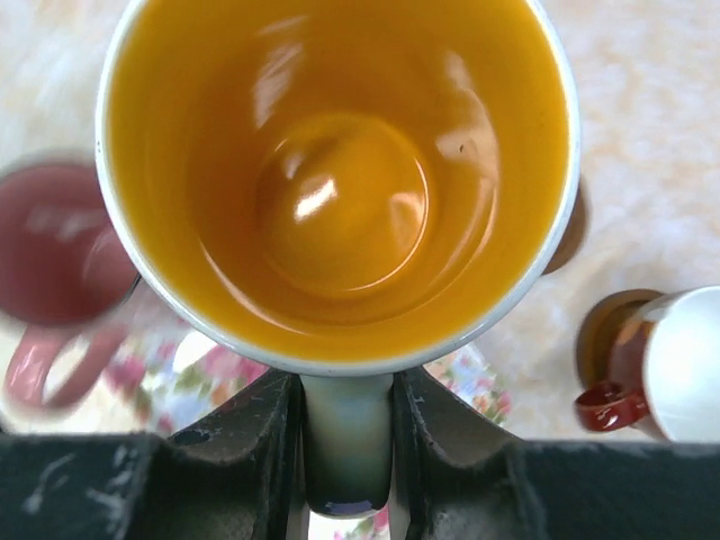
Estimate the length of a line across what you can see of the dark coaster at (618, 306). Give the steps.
Physical size: about 8.2 cm
Opposite edges: (577, 372), (635, 289)
Size in pixels = sqrt((635 - 577)^2 + (372 - 289)^2) = 101 px
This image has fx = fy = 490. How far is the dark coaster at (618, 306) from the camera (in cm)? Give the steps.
Depth = focal length * physical size / size in pixels = 490 * 8.2 / 101 = 39.8 cm
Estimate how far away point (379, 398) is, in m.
0.107
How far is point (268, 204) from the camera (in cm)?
14.0
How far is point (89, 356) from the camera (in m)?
0.290
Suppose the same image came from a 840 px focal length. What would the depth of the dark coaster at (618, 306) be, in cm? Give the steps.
Depth = focal length * physical size / size in pixels = 840 * 8.2 / 101 = 68.2 cm
